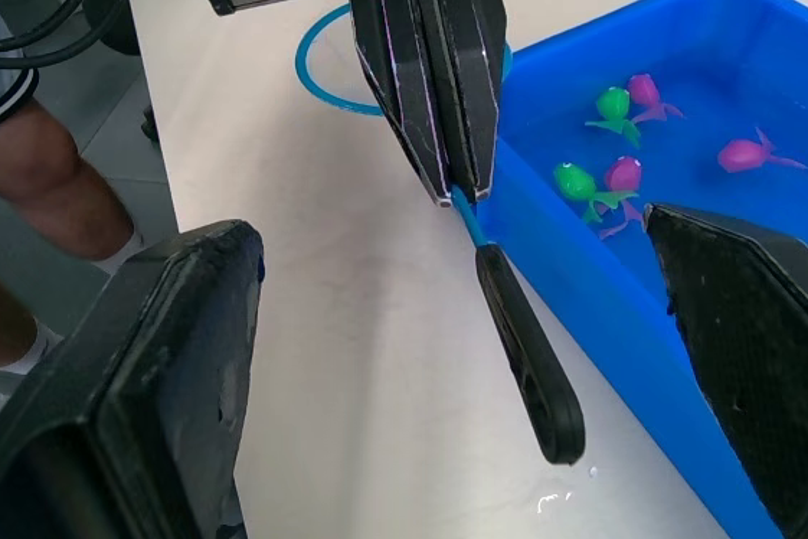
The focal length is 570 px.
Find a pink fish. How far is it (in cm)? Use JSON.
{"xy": [641, 88], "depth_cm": 31.5}
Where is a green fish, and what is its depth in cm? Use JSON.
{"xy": [575, 182], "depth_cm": 28.6}
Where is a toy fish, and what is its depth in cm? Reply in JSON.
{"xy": [612, 105], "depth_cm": 30.8}
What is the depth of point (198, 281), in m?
0.07
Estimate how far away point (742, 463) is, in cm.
7.4
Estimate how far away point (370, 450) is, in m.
0.24
